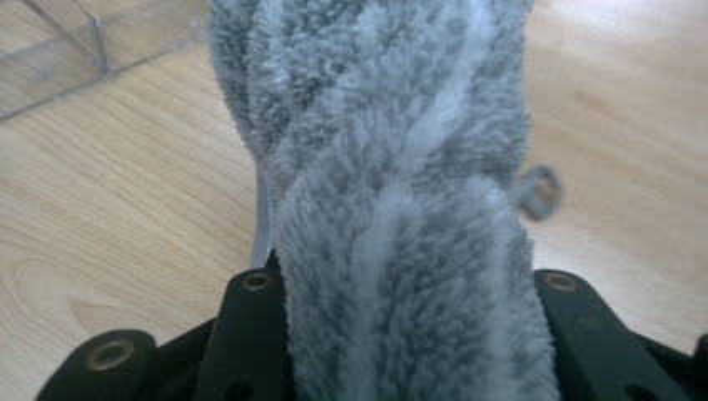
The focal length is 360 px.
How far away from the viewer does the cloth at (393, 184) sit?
It's roughly 0.058 metres from the lens.
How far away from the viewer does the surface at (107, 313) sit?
It's roughly 0.178 metres from the lens.
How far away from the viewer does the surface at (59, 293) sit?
It's roughly 0.183 metres from the lens.
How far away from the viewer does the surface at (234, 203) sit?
It's roughly 0.192 metres from the lens.
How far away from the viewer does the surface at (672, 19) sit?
It's roughly 0.211 metres from the lens.
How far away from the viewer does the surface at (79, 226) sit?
It's roughly 0.193 metres from the lens.
